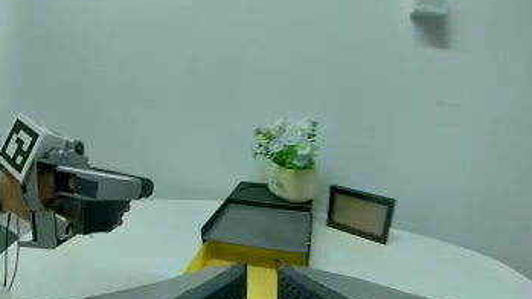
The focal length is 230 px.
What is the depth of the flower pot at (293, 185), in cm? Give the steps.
Physical span ≈ 10.8 cm
Opposite edges: (268, 180), (314, 187)
Span in the image = √((314 − 268)² + (187 − 180)²) = 47 px
Distance from the camera = focal length × physical span / span in the image = 230 × 10.8 / 47 = 52.9 cm
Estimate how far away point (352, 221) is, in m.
0.51
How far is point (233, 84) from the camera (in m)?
0.63
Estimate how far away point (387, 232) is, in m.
0.47
